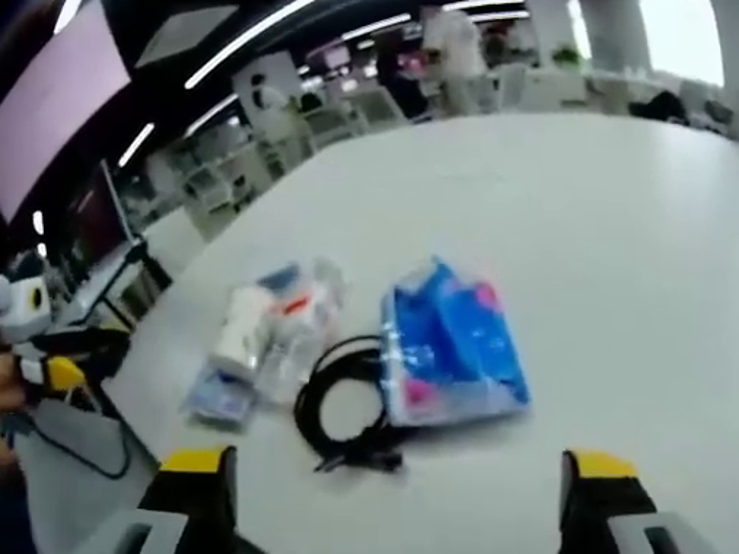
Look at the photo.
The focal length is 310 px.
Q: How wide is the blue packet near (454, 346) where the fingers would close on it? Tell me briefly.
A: The blue packet near (454, 346) has a width of 11 cm.
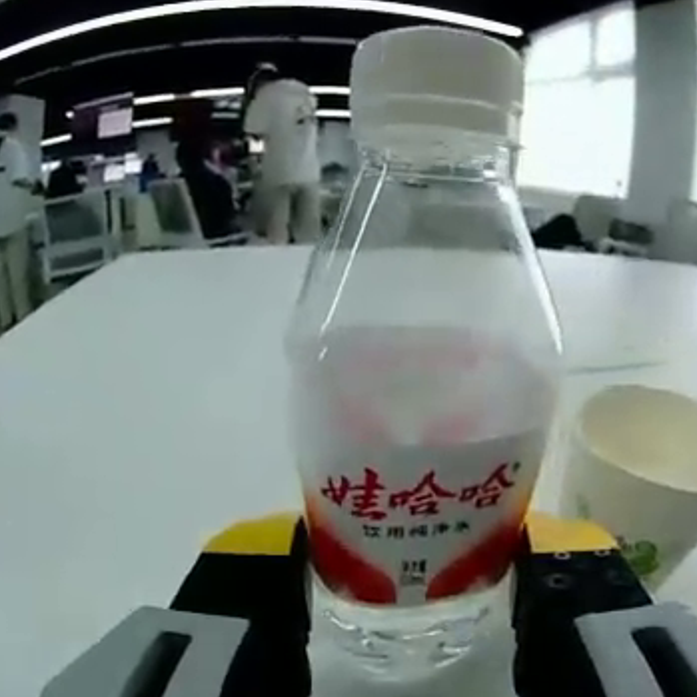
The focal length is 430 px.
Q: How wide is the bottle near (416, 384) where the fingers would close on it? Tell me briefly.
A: The bottle near (416, 384) has a width of 5 cm.
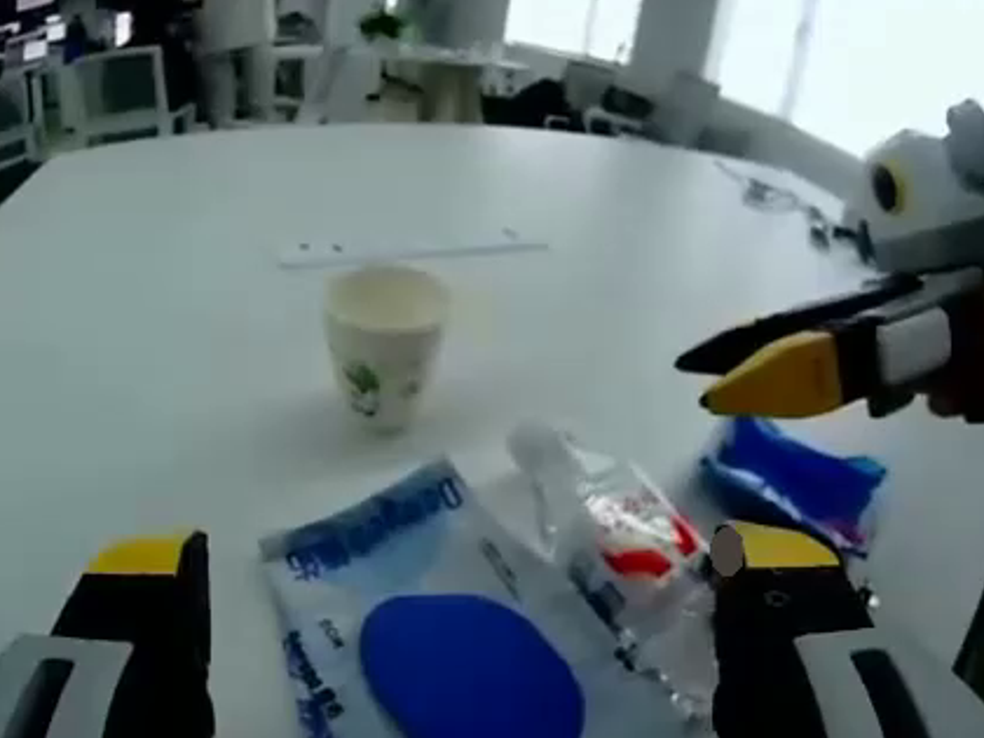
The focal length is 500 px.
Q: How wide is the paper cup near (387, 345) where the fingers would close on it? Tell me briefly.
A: The paper cup near (387, 345) has a width of 6 cm.
